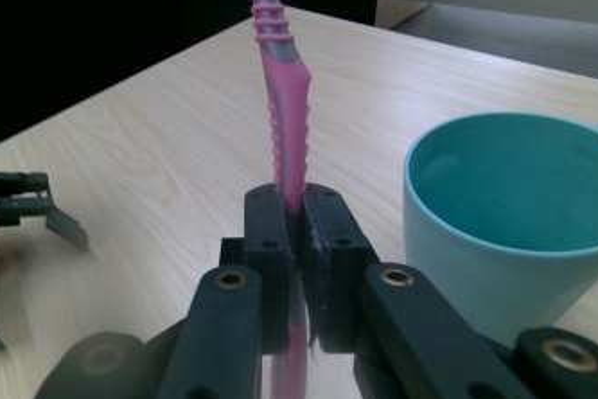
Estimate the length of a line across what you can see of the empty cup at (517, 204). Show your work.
Real size ≈ 8.9 cm
Edges: (439, 126), (594, 281)
Size in the image = √((594 - 439)² + (281 - 126)²) = 219 px
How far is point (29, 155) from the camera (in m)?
0.479
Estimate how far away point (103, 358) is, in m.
0.056
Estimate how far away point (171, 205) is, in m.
0.349
